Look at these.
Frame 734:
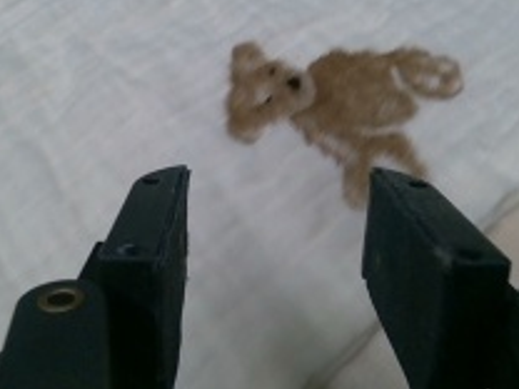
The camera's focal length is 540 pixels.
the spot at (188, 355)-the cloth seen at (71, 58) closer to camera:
The spot at (188, 355)
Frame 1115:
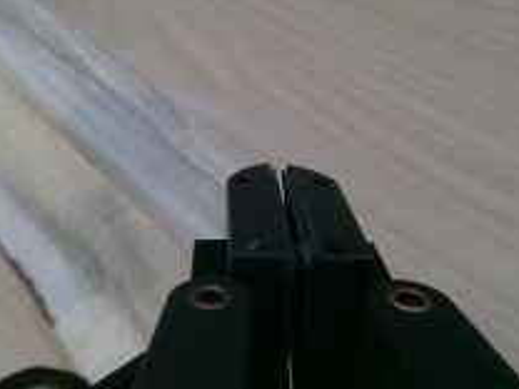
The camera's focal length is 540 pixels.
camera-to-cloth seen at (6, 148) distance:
190 mm
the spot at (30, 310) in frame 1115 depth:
159 mm
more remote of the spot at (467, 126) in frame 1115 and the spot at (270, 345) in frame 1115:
The spot at (467, 126) in frame 1115
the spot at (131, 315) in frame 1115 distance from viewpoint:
153 mm
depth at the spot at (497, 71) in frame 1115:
221 mm
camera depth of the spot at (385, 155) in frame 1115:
196 mm
